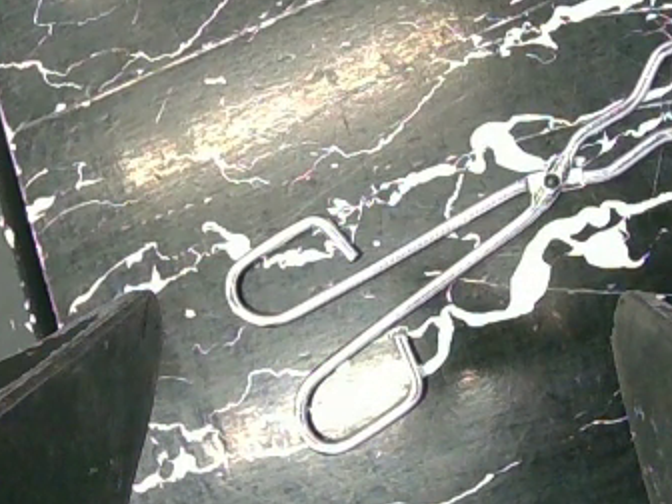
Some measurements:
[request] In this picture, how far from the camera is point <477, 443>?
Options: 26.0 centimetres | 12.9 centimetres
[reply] 26.0 centimetres
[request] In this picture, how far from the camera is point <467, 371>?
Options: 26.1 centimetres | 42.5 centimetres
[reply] 26.1 centimetres
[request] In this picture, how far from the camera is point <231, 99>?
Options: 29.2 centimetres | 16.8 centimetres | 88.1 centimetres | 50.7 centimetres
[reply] 29.2 centimetres
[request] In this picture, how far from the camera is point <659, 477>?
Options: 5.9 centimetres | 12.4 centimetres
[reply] 12.4 centimetres
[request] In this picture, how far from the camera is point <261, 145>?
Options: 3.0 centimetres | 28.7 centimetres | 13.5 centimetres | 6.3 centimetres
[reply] 28.7 centimetres
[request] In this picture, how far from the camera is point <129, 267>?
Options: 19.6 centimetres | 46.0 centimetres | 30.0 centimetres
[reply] 30.0 centimetres
